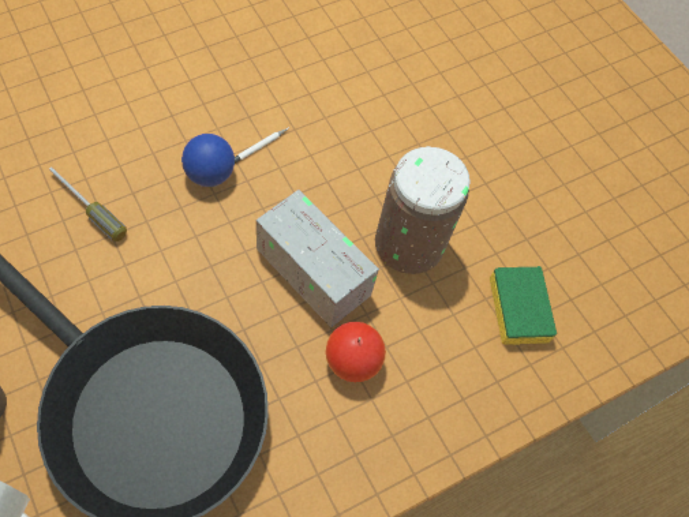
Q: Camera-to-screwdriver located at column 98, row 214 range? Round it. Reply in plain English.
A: In this image, the depth of the screwdriver located at column 98, row 214 is roughly 90 cm.
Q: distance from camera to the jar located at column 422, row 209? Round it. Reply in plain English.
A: The jar located at column 422, row 209 has a depth from the camera of 80 cm.
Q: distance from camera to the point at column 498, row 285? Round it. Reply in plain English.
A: The point at column 498, row 285 has a depth from the camera of 90 cm.
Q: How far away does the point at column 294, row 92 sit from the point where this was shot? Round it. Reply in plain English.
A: From the viewpoint of this photo, the point at column 294, row 92 is 104 cm away.
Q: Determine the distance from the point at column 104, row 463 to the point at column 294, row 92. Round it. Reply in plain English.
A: The real-world distance between the point at column 104, row 463 and the point at column 294, row 92 is approximately 55 cm.
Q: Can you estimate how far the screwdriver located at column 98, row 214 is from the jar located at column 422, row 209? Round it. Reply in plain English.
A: A string stretched from the jar located at column 422, row 209 to the screwdriver located at column 98, row 214 would measure 39 cm.
